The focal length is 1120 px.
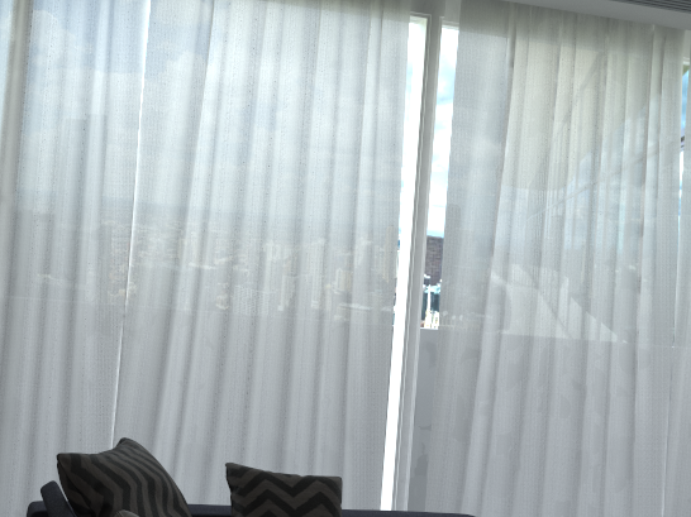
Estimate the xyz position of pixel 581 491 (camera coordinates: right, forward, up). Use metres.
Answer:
(1.00, 4.89, -0.99)

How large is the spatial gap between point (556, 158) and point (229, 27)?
1.51 m

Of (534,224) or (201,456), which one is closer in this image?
(201,456)

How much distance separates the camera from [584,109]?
16.1 ft

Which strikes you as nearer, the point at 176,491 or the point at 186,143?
the point at 176,491

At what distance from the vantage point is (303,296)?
455cm

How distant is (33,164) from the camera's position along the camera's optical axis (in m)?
4.19

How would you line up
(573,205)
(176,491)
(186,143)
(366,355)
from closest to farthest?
(176,491)
(186,143)
(366,355)
(573,205)

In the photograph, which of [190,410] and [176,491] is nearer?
[176,491]

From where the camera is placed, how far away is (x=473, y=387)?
4.65 metres

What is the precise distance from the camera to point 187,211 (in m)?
4.32

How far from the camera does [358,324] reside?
462 centimetres

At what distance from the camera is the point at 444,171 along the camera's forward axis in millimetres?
4915

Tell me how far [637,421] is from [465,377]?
0.86m

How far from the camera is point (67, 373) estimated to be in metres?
4.16

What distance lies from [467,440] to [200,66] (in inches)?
73.3

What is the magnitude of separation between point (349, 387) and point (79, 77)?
1.64m

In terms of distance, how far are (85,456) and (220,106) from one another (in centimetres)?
170

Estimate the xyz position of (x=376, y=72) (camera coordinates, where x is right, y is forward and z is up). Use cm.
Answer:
(13, 460, 76)

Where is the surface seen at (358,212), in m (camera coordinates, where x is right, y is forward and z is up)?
(0.05, 4.63, 0.19)

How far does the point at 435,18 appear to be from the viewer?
4.81m

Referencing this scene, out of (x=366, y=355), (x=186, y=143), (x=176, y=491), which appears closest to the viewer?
(x=176, y=491)

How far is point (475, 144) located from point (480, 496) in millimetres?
1460
